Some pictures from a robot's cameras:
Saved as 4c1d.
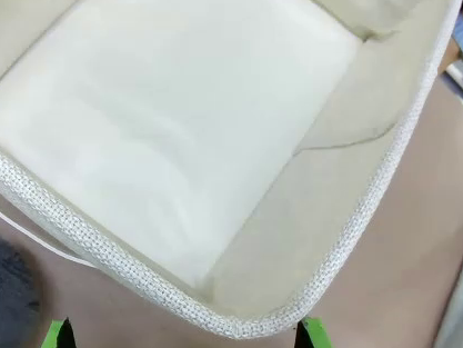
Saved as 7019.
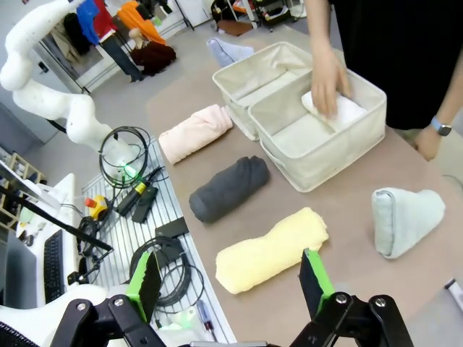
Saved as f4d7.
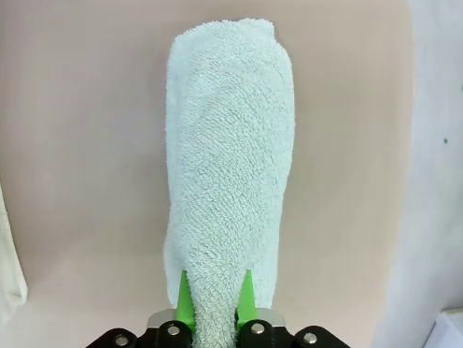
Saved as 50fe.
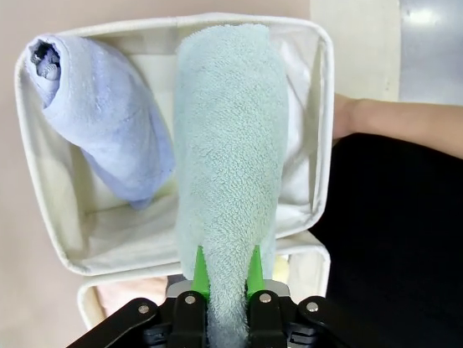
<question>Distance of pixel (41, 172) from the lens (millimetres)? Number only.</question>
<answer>225</answer>
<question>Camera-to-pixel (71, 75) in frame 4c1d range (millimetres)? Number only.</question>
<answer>260</answer>
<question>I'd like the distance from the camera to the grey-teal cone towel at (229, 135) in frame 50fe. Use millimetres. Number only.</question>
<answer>149</answer>
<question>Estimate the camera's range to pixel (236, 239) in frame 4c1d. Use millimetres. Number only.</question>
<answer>258</answer>
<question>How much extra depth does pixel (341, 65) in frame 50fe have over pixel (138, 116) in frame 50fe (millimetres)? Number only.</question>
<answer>1078</answer>
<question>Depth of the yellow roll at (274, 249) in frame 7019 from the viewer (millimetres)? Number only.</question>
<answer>488</answer>
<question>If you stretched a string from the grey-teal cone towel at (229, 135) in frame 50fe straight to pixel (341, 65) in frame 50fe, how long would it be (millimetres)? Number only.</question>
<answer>1391</answer>
